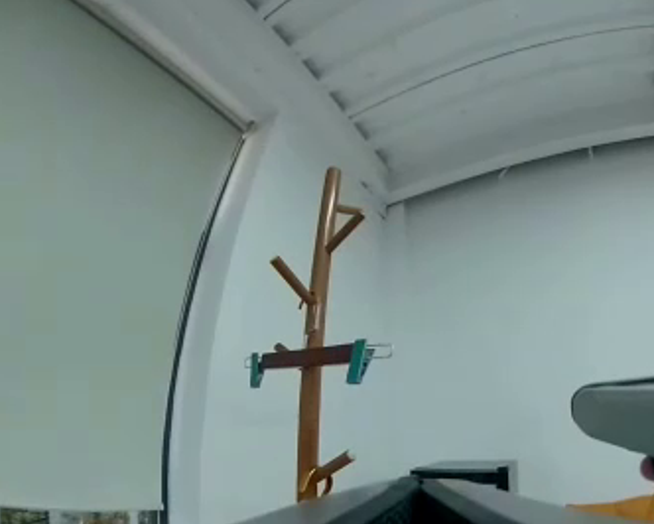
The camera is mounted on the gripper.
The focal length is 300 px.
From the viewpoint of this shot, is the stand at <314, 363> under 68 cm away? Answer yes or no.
yes
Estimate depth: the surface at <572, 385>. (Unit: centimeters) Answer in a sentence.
From the look of it, the surface at <572, 385> is 96 cm from the camera.
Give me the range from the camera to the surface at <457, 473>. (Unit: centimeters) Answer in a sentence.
The photo places the surface at <457, 473> at a depth of 82 cm.
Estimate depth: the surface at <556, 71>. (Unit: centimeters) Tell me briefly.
The depth of the surface at <556, 71> is 126 cm.
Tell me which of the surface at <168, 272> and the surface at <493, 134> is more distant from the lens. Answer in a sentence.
Depth comparison of the surface at <168, 272> and the surface at <493, 134>: the farther is the surface at <493, 134>.
